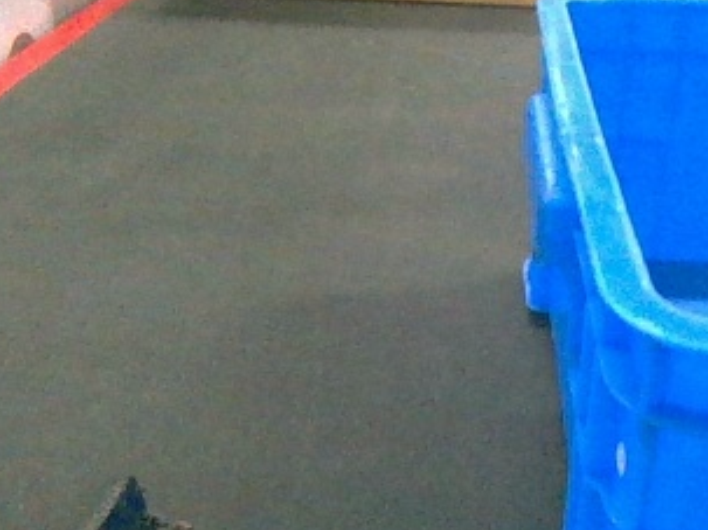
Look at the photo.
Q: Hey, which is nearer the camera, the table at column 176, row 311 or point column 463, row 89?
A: table at column 176, row 311
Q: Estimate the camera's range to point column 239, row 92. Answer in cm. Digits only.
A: 91.3
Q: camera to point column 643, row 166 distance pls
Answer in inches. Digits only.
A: 20.8
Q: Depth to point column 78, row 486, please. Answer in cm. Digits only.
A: 43.2
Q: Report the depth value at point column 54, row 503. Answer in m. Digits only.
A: 0.424
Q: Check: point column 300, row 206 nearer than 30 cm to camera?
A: no
